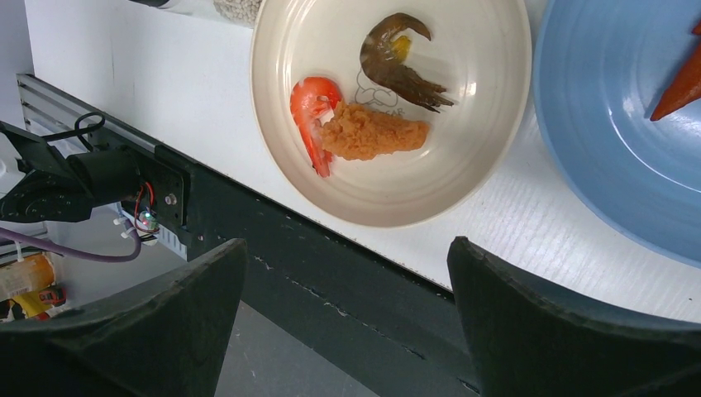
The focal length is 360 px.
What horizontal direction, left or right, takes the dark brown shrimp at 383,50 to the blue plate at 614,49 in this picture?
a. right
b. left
a

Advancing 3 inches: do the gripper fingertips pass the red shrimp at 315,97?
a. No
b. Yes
a

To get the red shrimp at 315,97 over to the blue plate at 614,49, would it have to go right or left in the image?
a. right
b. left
a

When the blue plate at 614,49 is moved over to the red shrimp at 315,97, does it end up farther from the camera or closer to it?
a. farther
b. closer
a

